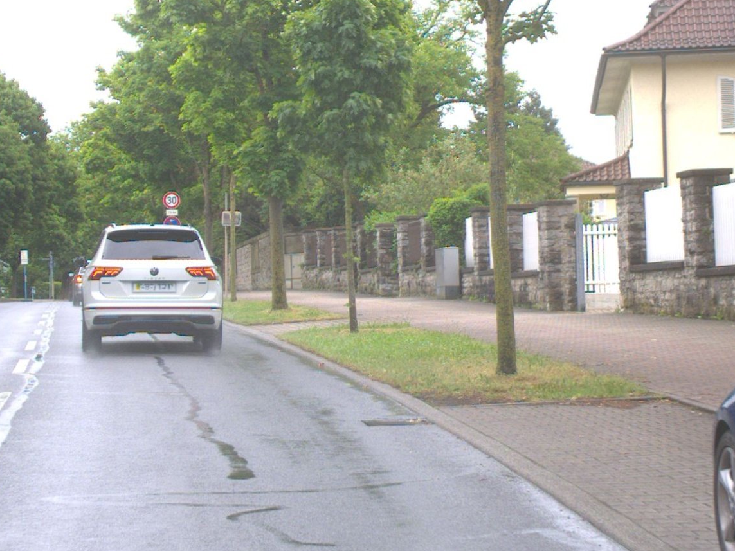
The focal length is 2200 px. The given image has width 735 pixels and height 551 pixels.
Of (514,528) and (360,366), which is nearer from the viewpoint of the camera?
(514,528)

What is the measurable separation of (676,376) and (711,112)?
4084 centimetres

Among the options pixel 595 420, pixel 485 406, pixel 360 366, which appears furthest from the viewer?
pixel 360 366

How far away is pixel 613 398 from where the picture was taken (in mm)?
17879

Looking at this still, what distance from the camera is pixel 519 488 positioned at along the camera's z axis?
42.1ft

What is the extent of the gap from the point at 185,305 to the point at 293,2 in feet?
39.7

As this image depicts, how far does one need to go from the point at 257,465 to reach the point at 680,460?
2645 mm

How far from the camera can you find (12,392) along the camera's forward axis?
1994 cm

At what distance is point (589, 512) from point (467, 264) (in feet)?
117

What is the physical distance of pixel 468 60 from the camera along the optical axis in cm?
7624

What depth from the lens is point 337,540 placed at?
35.9ft

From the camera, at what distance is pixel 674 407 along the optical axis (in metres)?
17.4

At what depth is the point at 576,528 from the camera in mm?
11160

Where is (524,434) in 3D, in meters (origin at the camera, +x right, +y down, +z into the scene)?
(1.10, 1.12, 15.59)

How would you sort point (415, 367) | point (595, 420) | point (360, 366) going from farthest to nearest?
point (360, 366), point (415, 367), point (595, 420)

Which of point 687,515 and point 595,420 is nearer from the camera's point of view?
point 687,515

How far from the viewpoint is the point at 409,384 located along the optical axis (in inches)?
823

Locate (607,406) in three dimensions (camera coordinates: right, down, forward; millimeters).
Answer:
(1909, 1036, 17631)

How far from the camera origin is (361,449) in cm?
1488

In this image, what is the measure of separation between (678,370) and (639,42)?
39637 mm

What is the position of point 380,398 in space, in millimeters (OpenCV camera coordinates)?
(112, 1081, 19584)

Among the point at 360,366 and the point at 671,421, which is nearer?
the point at 671,421

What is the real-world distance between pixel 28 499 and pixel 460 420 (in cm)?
548
